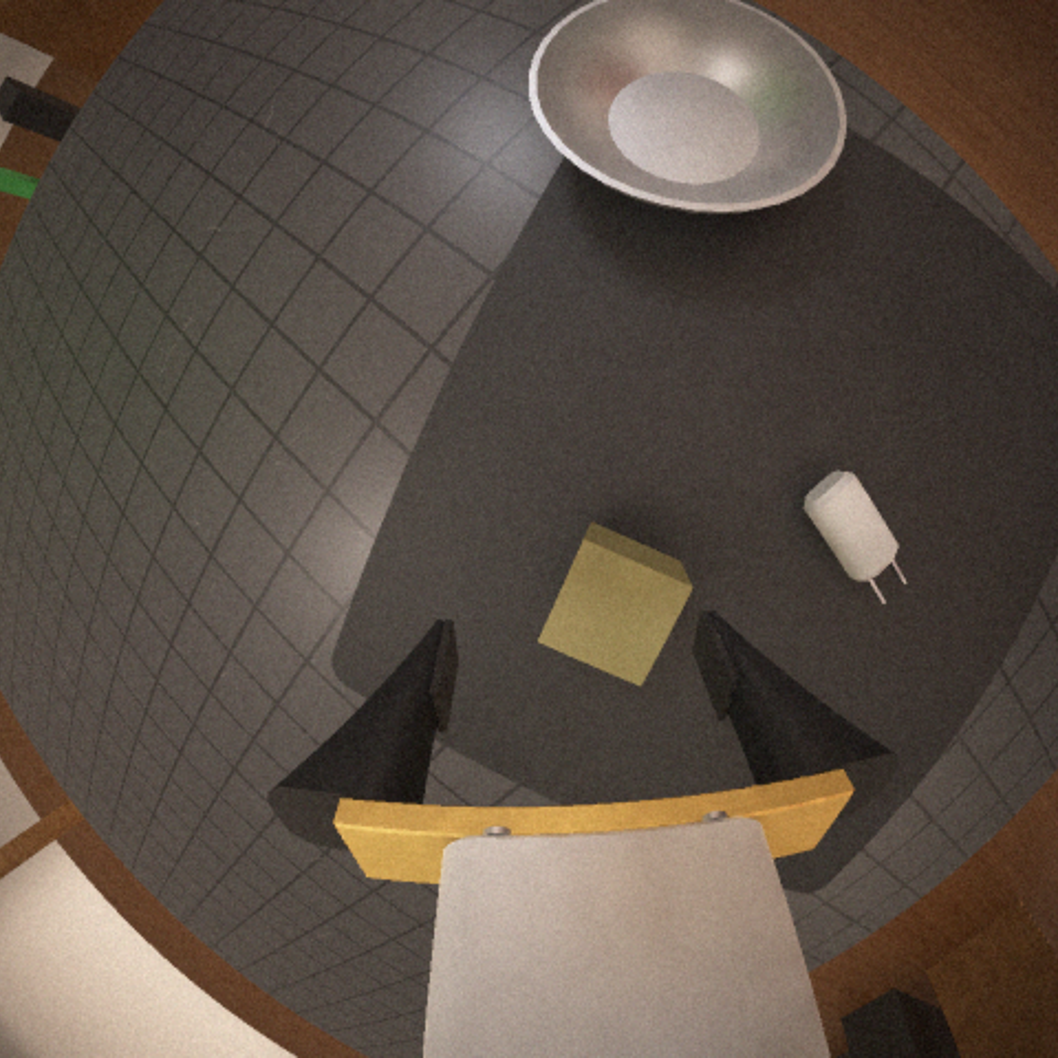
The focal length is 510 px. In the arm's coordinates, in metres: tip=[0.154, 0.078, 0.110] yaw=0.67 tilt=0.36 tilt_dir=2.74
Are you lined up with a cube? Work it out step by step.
Cube: pixel (618, 605)
Spot straight below the gripper: (590, 591)
Error right in the picture ≈ 0.010 m
Error up in the picture ≈ -0.005 m
Picture right, in the arm's axes = (cos(yaw), sin(yaw)) = (cos(0.67), sin(0.67)) = (0.784, 0.621)
Picture up, in the arm's axes = (-sin(yaw), cos(yaw)) = (-0.621, 0.784)
Move = error right · picture right + error up · picture up = 0.010 · (0.784, 0.621) + (-0.005) · (-0.621, 0.784) = (0.011, 0.002) m
Target = tip + move = (0.154, 0.078) + (0.011, 0.002) = (0.165, 0.080) m
Length of the move = √(0.011² + 0.002²) = 0.011 m
Lined up (within 0.02 m)? 0.011 < 0.02, so yes
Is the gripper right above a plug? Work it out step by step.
Plug: pixel (854, 527)
Spot straight below the gripper: (590, 591)
Error right in the picture ≈ 0.101 m
Error up in the picture ≈ 0.020 m
Picture right, in the arm's axes = (cos(yaw), sin(yaw)) = (cos(0.67), sin(0.67)) = (0.784, 0.621)
Picture up, in the arm's axes = (-sin(yaw), cos(yaw)) = (-0.621, 0.784)
Move = error right · picture right + error up · picture up = 0.101 · (0.784, 0.621) + 0.020 · (-0.621, 0.784) = (0.067, 0.078) m
Target = tip + move = (0.154, 0.078) + (0.067, 0.078) = (0.221, 0.156) m
Length of the move = √(0.067² + 0.078²) = 0.103 m
Lined up (within 0.02 m)? 0.103 ≥ 0.02, so no
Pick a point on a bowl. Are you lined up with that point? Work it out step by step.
Bowl: pixel (688, 102)
Spot straight below the gripper: (590, 591)
Error right in the picture ≈ 0.049 m
Error up in the picture ≈ 0.206 m
Picture right, in the arm's axes = (cos(yaw), sin(yaw)) = (cos(0.67), sin(0.67)) = (0.784, 0.621)
Picture up, in the arm's axes = (-sin(yaw), cos(yaw)) = (-0.621, 0.784)
Move = error right · picture right + error up · picture up = 0.049 · (0.784, 0.621) + 0.206 · (-0.621, 0.784) = (-0.090, 0.192) m
Target = tip + move = (0.154, 0.078) + (-0.090, 0.192) = (0.064, 0.270) m
Length of the move = √((-0.090)² + 0.192²) = 0.212 m
Lined up (within 0.02 m)? 0.212 ≥ 0.02, so no
